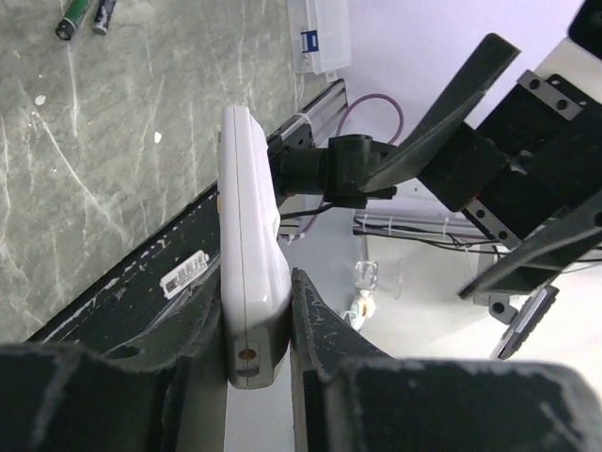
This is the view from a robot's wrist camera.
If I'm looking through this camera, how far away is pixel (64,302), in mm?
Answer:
~283 mm
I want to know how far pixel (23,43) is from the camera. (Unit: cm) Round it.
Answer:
~24 cm
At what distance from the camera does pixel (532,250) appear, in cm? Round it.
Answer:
~21 cm
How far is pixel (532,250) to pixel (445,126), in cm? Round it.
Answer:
~9 cm
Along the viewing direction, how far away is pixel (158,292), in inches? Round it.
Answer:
~14 in
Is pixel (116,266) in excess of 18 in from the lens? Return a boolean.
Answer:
false
